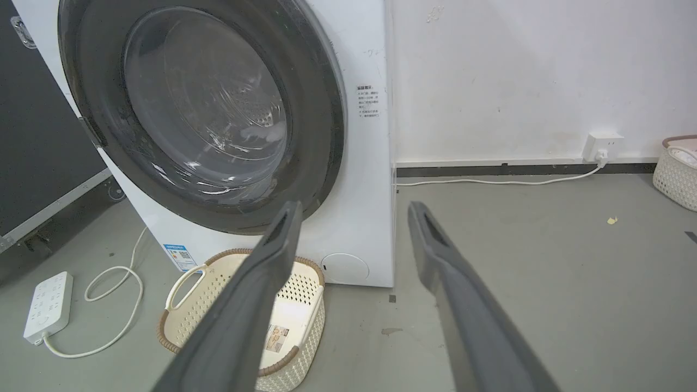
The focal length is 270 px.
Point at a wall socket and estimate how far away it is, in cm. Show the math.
Location: (603, 139)
Opposite edges: (585, 146), (622, 146)
Apparent span = 622 - 585 = 37 px
Real span ≈ 11.2 cm
Distance from the camera = focal length × real span / apparent span = 270 × 11.2 / 37 = 81.7 cm
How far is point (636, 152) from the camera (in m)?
0.857
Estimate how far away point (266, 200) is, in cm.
48.4
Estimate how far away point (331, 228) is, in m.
0.549
